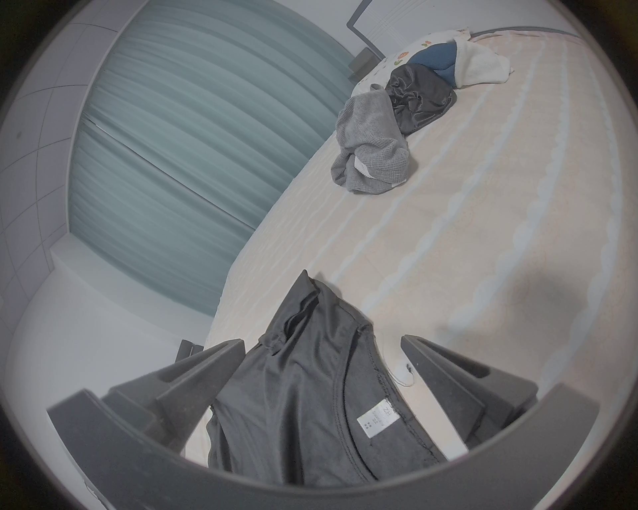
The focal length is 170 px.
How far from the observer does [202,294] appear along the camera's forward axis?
1860mm

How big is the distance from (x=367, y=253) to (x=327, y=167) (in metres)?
0.478

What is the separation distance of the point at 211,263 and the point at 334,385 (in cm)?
188.4

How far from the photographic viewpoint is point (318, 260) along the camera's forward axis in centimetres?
30.3

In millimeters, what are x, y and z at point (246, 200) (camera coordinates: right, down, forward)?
(-619, -470, 1366)

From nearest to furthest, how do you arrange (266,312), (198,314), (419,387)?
(419,387), (266,312), (198,314)

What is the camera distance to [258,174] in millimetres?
1267

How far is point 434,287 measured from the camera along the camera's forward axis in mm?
131

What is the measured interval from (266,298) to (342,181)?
33.1 centimetres

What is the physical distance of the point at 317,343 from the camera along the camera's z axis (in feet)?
0.660

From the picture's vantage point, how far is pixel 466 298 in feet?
0.345

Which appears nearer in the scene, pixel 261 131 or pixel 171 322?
pixel 261 131

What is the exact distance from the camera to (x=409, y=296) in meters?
0.146

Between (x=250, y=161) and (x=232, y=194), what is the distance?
12.57 inches

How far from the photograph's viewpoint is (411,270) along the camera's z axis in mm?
157

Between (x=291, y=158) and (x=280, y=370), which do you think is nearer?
(x=280, y=370)

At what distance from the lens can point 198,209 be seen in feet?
4.315

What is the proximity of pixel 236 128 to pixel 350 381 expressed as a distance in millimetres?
1542

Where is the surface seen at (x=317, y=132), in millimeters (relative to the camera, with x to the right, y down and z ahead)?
(-5, -947, 1154)

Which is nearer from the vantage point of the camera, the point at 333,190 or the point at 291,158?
the point at 333,190

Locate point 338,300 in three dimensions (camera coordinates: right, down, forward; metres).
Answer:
(0.025, 0.057, 0.211)

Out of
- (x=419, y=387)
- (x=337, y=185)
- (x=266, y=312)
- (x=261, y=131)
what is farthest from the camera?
(x=261, y=131)

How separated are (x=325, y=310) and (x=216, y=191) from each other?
1501 millimetres
